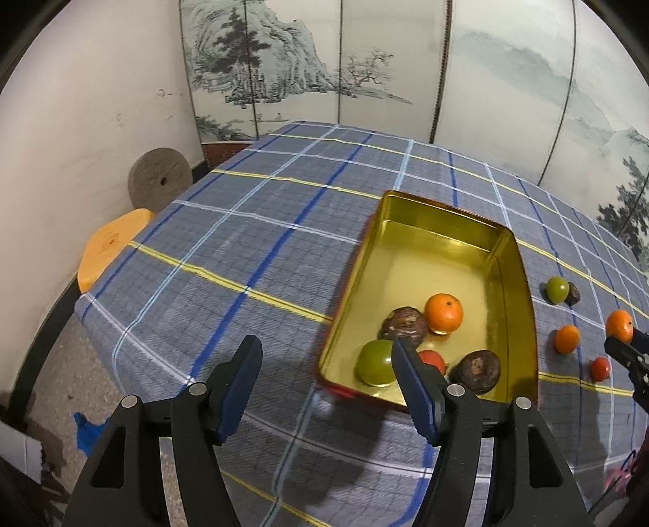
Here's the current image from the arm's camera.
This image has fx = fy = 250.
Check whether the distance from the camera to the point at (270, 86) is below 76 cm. No.
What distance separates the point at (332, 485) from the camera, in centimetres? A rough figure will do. 13 cm.
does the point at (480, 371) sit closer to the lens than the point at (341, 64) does Yes.
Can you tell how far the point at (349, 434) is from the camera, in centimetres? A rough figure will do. 16 cm.
